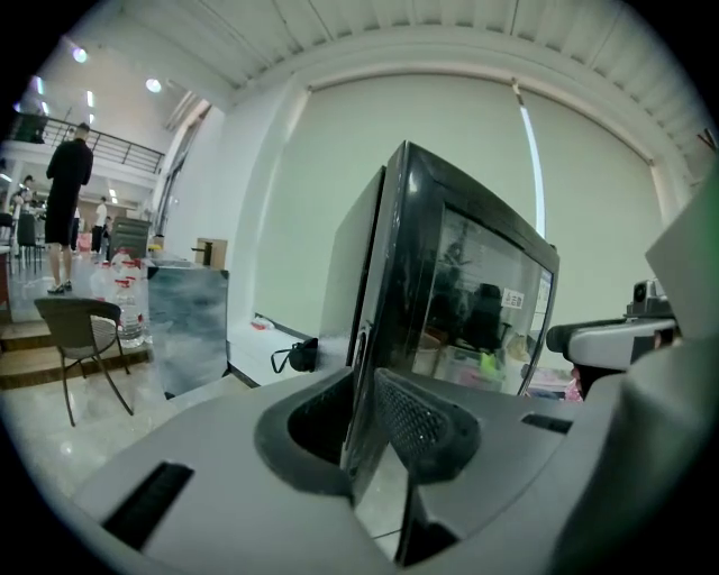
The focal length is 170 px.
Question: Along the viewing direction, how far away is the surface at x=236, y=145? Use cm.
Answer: 104.1 cm.

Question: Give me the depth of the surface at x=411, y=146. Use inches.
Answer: 4.2 in.

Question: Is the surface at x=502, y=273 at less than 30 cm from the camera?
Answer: Yes.

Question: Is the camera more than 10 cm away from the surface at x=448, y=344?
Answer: Yes.

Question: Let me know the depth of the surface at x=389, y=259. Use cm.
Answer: 11.0 cm.

